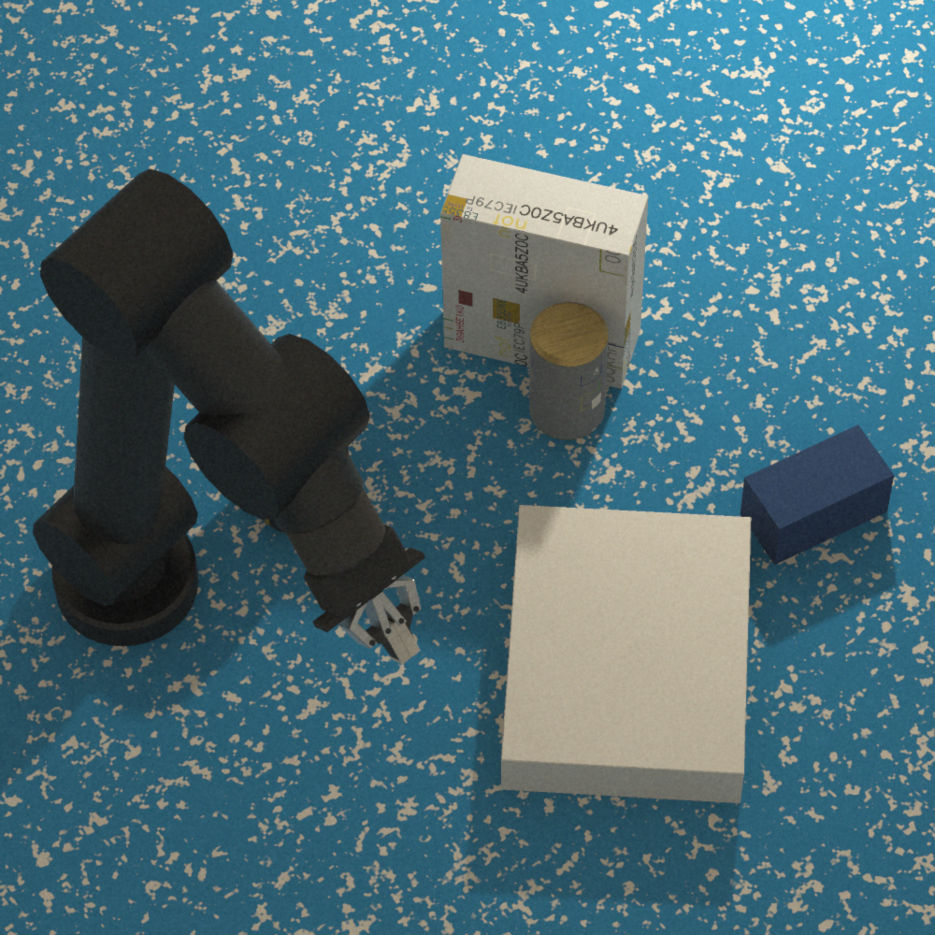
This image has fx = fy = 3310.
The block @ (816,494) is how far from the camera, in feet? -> 9.1
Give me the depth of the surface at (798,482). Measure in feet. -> 9.1
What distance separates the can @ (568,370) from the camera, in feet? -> 9.1
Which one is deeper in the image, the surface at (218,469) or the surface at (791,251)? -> surface at (791,251)
